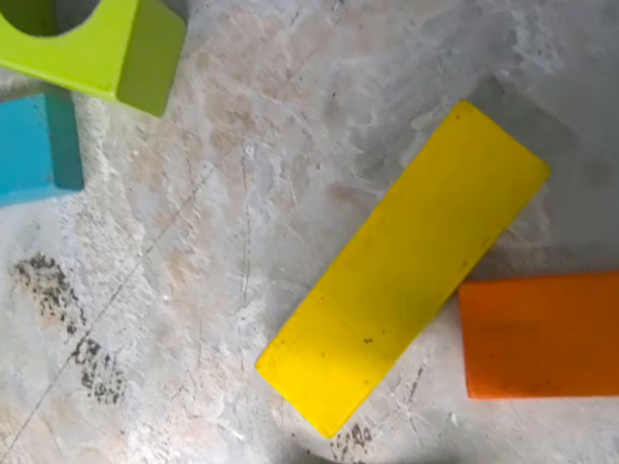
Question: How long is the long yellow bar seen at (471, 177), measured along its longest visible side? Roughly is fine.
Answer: approx. 9 cm

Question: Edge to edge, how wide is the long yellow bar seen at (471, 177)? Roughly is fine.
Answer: approx. 3 cm

